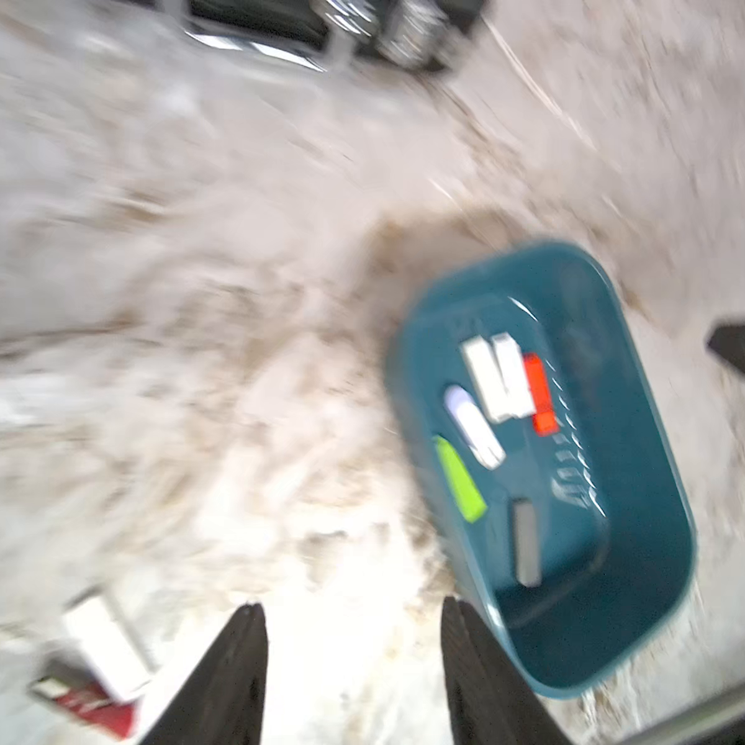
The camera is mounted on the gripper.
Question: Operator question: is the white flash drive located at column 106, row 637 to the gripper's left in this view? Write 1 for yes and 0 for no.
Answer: 1

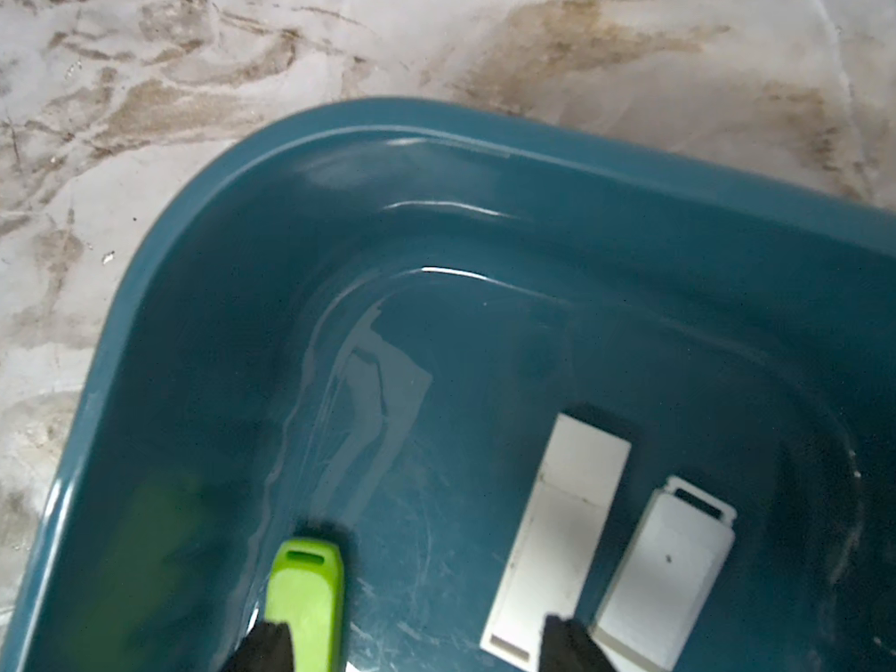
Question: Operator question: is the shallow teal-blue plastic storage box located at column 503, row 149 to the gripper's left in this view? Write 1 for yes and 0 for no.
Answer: 0

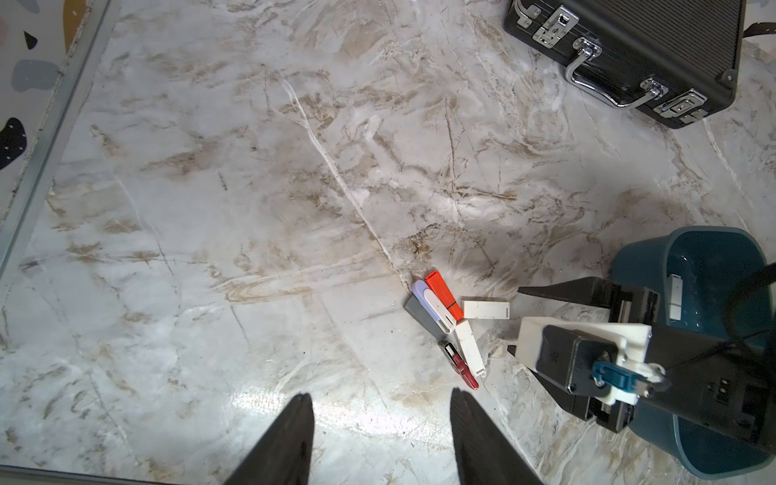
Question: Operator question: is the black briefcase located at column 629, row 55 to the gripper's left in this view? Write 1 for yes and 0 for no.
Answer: 0

